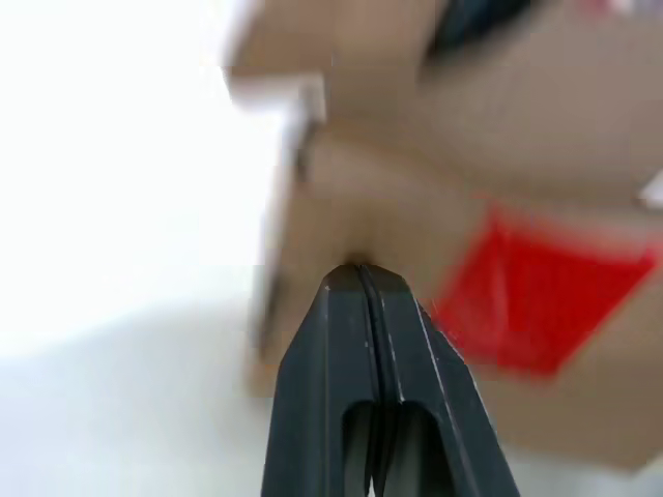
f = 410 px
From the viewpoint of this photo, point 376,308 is 70 mm away.
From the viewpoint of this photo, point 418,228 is 91 mm away.
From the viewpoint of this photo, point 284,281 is 99 mm away.
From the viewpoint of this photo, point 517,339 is 100 mm away.
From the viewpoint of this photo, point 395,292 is 73 mm away.
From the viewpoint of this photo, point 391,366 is 60 mm away.
